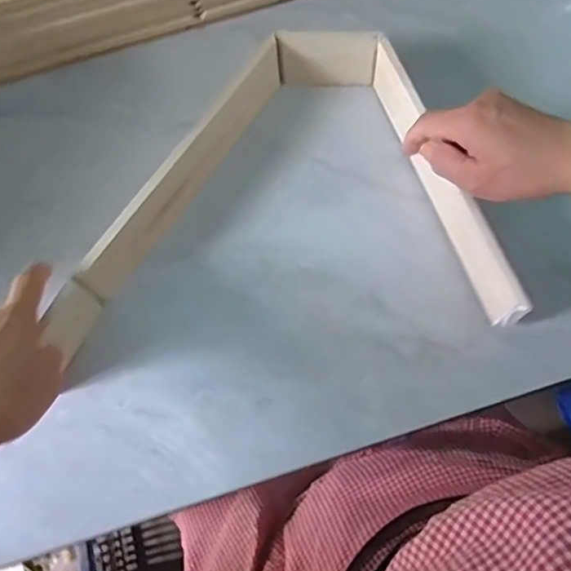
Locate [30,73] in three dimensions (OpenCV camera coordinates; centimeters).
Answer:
(-25.5, -21.1, 54.4)

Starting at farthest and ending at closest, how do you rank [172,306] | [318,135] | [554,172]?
[318,135]
[172,306]
[554,172]

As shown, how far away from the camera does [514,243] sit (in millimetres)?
459

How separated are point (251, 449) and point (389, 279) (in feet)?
0.605

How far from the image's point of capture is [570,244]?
17.86 inches

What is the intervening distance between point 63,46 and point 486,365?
50.1 cm

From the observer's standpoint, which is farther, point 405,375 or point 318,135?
point 318,135

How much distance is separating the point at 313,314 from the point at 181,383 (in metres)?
0.124

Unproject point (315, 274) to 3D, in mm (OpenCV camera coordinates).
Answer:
(26, -9, 461)

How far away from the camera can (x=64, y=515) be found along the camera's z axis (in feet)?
1.319

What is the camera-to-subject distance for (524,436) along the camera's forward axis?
1.510 ft

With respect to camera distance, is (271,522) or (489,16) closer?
(271,522)

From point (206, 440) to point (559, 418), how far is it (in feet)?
3.067

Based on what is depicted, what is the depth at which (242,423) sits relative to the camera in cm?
41.7

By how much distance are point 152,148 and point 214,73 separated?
4.20 inches

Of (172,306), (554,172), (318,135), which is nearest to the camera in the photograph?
(554,172)

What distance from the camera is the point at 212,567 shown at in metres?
0.459

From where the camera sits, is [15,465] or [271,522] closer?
[15,465]

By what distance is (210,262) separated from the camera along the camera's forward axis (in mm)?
467

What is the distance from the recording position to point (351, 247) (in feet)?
1.529

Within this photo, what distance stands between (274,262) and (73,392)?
0.198 metres

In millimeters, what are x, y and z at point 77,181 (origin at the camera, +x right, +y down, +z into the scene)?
(-196, -98, 509)

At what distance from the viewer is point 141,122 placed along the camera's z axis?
0.533 meters
